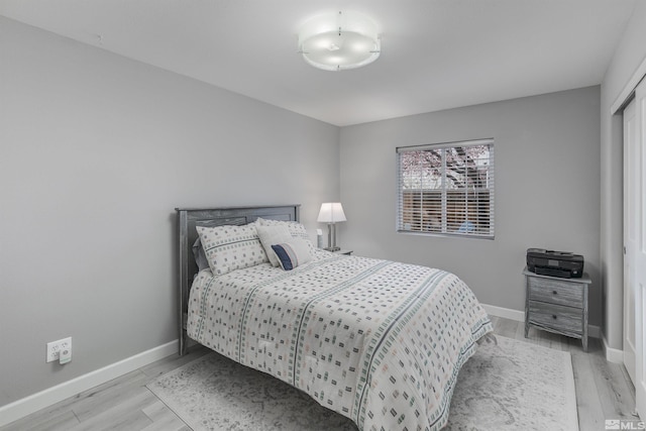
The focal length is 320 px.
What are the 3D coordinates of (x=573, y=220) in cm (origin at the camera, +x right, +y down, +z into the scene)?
(249, 5, 318)

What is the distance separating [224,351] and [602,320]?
337 cm

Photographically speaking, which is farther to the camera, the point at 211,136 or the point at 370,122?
the point at 370,122

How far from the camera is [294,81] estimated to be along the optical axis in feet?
9.67

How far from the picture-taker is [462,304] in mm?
2377

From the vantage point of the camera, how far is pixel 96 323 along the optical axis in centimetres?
234

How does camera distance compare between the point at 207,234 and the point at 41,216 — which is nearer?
the point at 41,216

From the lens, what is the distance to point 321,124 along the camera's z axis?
443 cm

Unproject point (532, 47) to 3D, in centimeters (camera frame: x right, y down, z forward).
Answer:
(150, -120, 230)

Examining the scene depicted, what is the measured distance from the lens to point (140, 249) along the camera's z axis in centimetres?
257

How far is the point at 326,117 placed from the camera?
425 centimetres

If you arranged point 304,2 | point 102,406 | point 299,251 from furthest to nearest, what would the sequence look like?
point 299,251 > point 102,406 > point 304,2

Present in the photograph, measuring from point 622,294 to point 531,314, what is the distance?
716 mm

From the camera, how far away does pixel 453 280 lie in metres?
2.51

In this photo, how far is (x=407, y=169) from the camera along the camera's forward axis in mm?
4309

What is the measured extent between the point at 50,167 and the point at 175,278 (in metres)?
1.21

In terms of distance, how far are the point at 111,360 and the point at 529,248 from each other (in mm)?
3948

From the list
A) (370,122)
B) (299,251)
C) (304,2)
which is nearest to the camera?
(304,2)

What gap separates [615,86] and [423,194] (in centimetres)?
210

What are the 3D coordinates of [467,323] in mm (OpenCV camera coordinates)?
(1046, 780, 2318)

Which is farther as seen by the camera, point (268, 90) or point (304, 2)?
point (268, 90)

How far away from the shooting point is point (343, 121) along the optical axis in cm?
446

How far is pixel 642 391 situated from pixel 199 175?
347 cm
